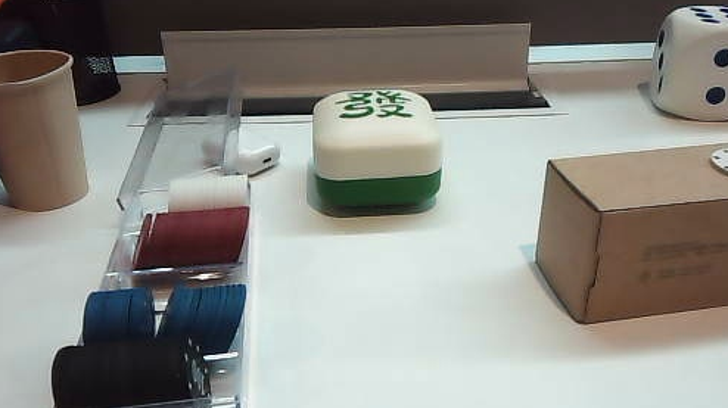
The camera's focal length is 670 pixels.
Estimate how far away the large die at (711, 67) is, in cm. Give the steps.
Actual size ≈ 10.0 cm
Endpoints: (705, 119), (719, 6)
Size in pixels = √((719 − 705)² + (119 − 6)²) = 114 px
Distance from the camera = focal length × actual size ÷ size in pixels = 670 × 10.0 ÷ 114 = 58.8 cm
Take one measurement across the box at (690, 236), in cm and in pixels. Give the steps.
Actual size ≈ 9.0 cm
Endpoints: (682, 147), (697, 308)
Size in pixels = √((697 − 682)² + (308 − 147)²) = 162 px
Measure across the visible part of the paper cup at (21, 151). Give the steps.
Actual size ≈ 10.9 cm
Endpoints: (8, 52), (29, 209)
Size in pixels = √((29 − 8)² + (209 − 52)²) = 158 px
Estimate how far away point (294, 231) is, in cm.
44.2
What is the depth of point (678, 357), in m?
0.331
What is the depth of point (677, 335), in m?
0.346
